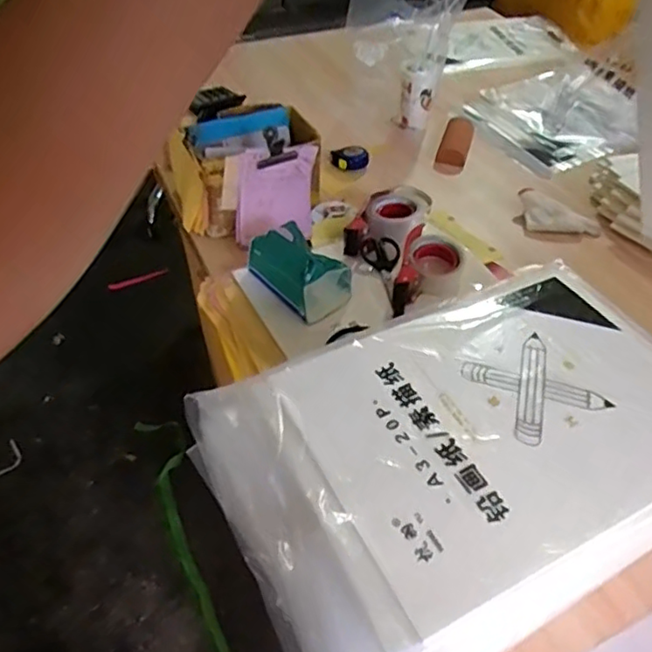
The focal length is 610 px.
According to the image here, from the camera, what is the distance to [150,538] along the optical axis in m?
1.436

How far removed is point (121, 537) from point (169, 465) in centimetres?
19.5

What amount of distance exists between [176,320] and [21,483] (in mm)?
612

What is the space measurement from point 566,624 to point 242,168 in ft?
2.560

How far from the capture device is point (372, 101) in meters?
1.369

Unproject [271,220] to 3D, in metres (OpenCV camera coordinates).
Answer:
(-0.095, -0.183, 1.068)

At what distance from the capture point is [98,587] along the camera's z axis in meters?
1.366

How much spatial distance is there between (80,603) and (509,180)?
1.279m

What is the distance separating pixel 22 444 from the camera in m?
1.624

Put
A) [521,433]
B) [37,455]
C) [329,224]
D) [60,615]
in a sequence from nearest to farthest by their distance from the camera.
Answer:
1. [521,433]
2. [329,224]
3. [60,615]
4. [37,455]

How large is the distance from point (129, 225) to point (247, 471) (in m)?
1.636

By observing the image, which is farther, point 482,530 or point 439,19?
point 439,19

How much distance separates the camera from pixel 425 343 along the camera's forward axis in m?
0.679

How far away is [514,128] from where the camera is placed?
1372mm

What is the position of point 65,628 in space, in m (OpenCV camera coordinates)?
(-0.554, 0.643, 1.304)

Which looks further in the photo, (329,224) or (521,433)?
(329,224)

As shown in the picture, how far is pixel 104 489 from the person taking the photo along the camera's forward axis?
58.98 inches

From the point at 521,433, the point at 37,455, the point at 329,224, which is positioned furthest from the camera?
the point at 37,455

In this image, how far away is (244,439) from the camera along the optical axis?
1.915 feet

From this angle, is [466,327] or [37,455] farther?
[37,455]

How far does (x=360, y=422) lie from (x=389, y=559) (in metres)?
0.137

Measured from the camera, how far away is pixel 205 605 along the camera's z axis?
4.395 feet

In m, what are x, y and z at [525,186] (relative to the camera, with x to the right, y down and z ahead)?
(0.394, -0.275, 1.213)
